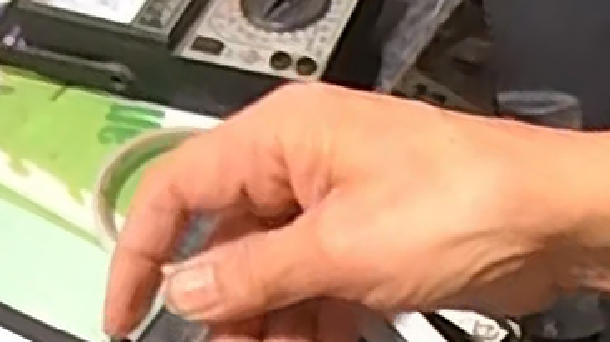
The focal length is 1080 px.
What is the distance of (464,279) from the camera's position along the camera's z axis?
0.293 metres

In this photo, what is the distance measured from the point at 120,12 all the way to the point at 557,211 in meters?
0.310

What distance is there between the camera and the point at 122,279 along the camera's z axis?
324 mm

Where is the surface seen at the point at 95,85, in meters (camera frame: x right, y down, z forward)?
(-0.109, -0.044, 0.558)

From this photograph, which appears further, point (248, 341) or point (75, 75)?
point (75, 75)

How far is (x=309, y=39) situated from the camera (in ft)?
1.741

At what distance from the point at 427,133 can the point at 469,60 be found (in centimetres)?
51.7

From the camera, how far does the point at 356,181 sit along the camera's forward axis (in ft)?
0.985

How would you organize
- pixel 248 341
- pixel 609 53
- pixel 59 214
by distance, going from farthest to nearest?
1. pixel 609 53
2. pixel 59 214
3. pixel 248 341

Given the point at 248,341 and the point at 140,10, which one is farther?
the point at 140,10

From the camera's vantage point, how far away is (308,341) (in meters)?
0.339

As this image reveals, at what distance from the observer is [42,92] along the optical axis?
0.570 m

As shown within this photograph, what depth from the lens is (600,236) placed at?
0.297 metres

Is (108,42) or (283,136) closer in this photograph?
(283,136)

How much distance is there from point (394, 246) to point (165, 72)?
0.269 meters

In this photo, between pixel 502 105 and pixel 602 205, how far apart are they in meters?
0.317

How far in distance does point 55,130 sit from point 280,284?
0.276 metres

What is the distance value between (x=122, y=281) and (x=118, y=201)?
7.84 inches

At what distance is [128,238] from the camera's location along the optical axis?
1.063 ft

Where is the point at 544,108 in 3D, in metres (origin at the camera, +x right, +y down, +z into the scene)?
(0.130, -0.034, 0.592)

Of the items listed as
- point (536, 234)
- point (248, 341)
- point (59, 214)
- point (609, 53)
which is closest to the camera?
point (536, 234)

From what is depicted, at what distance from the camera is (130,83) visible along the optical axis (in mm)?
548

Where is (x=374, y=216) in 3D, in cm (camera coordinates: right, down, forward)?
(1.9, 1.2, 29.4)
